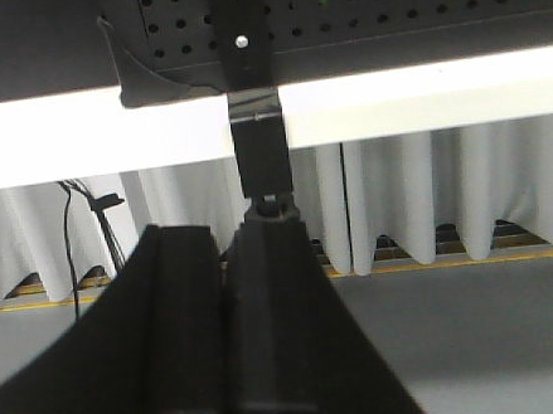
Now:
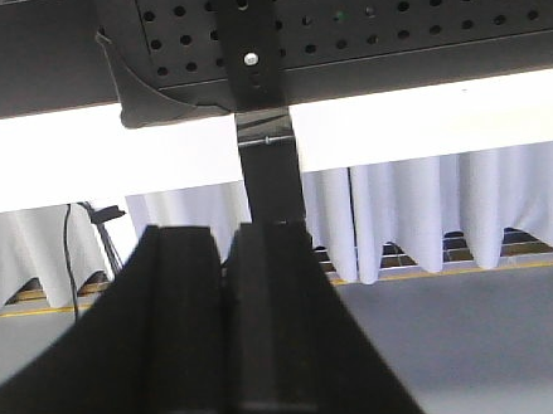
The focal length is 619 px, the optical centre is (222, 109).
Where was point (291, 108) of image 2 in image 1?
[280, 88]
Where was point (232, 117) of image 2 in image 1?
[224, 97]
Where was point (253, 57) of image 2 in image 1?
[244, 40]
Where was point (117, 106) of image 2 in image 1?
[117, 88]
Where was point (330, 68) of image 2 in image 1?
[315, 50]
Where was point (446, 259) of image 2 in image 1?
[438, 252]
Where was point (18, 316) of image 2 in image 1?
[18, 310]
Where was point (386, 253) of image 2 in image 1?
[379, 246]
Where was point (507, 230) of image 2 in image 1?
[498, 223]
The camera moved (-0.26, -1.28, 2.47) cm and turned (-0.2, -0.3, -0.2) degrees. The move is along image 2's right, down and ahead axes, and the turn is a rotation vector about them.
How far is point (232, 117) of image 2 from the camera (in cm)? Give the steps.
Match in image 1: (224, 97)
Lens distortion: small
Without the rotation = (224, 97) rotated by (0.2, 0.3, 0.2) degrees = (227, 95)
Shift in y = 95 - 117 = -22 px
Pixels from centre = 95 - 109 = -14 px
Depth = (focal length * move down - pixels from centre * move ahead) / shift = (619 * (-1.28) - (-14) * 2.47) / (-22) = (-792.32 - (-34.58)) / (-22) = -757.74 / (-22) = 34.4 cm
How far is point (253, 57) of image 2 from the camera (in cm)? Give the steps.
Match in image 1: (244, 40)
Lens distortion: small
Without the rotation = (244, 40) rotated by (0.2, 0.3, 0.2) degrees = (247, 38)
Shift in y = 38 - 57 = -19 px
Pixels from centre = 38 - 109 = -71 px
Depth = (focal length * move down - pixels from centre * move ahead) / shift = (619 * (-1.28) - (-71) * 2.47) / (-19) = (-792.32 - (-175.37)) / (-19) = -616.95 / (-19) = 32.5 cm
